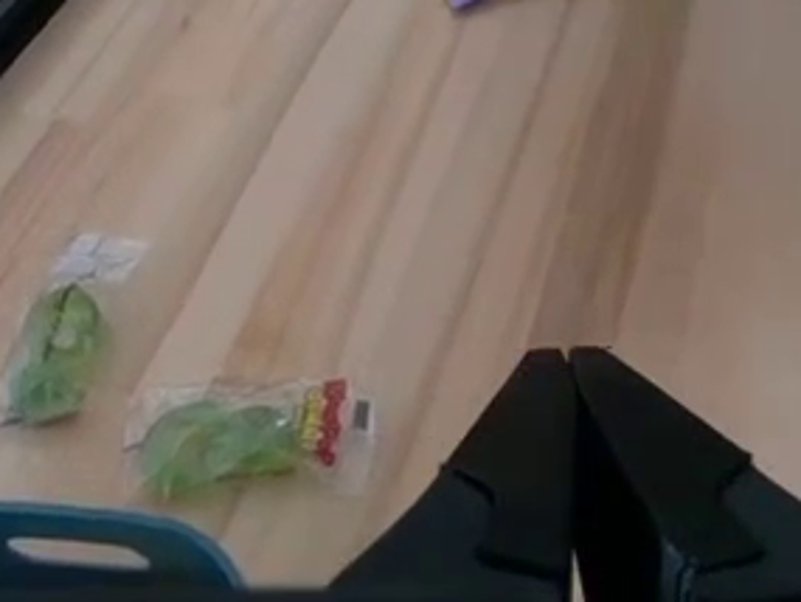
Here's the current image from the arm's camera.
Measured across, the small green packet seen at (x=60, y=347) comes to 2.7cm.
